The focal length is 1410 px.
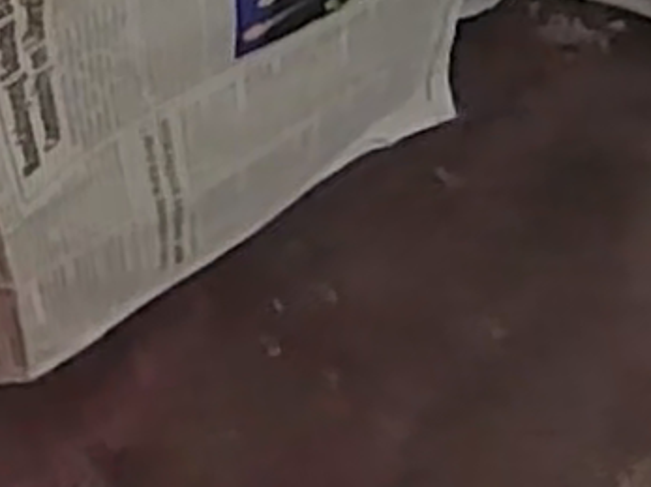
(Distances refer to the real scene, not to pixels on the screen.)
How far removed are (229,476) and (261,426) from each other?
38mm

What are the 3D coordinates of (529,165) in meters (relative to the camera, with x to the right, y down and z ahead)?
(0.139, -0.053, 0.978)

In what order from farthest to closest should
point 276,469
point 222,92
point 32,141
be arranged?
1. point 276,469
2. point 222,92
3. point 32,141

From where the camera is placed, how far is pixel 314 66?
654 mm

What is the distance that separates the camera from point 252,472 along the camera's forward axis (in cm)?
88.4

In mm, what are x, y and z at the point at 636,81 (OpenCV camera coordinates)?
(219, -115, 1018)

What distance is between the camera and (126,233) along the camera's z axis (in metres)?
0.644

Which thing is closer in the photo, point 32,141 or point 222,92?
point 32,141

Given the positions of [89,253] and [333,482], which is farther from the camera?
[333,482]

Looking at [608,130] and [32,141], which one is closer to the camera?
[32,141]

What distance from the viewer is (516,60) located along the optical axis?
3.349 ft

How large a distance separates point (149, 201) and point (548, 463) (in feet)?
1.276

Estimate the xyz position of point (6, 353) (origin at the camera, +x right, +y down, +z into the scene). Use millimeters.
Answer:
(-150, 52, 655)

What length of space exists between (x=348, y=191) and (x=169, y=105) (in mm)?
352

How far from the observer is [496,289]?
3.113 ft

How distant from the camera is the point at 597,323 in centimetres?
94.7

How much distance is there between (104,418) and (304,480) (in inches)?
5.22

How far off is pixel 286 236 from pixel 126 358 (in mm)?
133

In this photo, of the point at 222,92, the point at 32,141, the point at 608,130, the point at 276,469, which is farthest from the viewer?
the point at 608,130

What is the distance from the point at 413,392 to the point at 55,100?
434mm

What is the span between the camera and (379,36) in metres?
0.673

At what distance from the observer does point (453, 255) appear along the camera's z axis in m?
0.952

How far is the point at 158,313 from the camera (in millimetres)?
911
